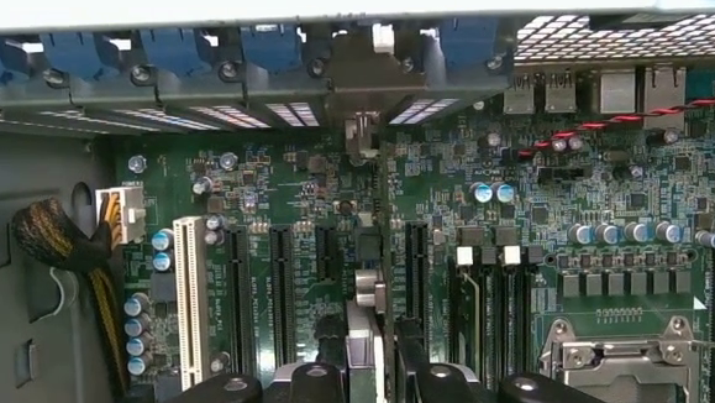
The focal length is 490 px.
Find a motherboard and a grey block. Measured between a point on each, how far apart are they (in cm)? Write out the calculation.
Motherboard: at (561, 260), depth ≈ 22.3 cm
Grey block: at (163, 281), depth ≈ 21.9 cm
Offset across the image ≈ 18.2 cm
Depth offset = 22.3 - 21.9 = 0.4 cm
Straight-line distance = √(offset across the image² + depth offset²) = √(18.2² + 0.4²) = 18.2 cm
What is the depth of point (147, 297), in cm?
22.3
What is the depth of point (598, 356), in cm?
22.4
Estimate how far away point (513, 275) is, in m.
0.221
